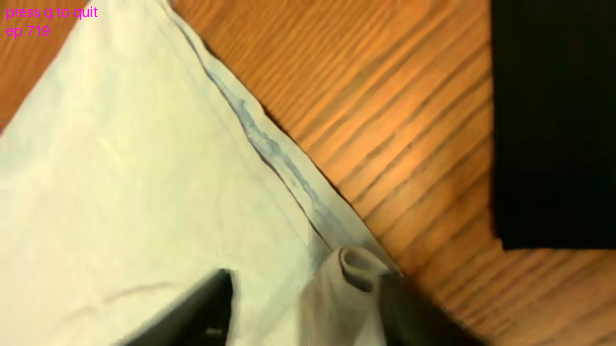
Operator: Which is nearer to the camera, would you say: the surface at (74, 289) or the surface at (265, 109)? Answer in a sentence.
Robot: Of the surface at (74, 289) and the surface at (265, 109), the shallower in depth is the surface at (265, 109).
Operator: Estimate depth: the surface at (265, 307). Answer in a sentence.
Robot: The estimated depth of the surface at (265, 307) from the camera is 16.1 cm.
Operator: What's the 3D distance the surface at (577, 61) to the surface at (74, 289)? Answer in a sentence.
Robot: The direct distance between the surface at (577, 61) and the surface at (74, 289) works out to 30.4 cm.
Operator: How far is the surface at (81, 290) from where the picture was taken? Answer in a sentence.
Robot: The distance from the camera to the surface at (81, 290) is 21.0 cm.
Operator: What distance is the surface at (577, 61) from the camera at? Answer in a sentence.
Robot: In camera coordinates, the surface at (577, 61) has a depth of 11.6 cm.
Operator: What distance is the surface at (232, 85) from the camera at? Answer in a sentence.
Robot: From where the picture was taken, the surface at (232, 85) is about 16.9 cm away.
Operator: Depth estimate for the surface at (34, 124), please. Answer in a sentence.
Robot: In camera coordinates, the surface at (34, 124) has a depth of 22.9 cm.
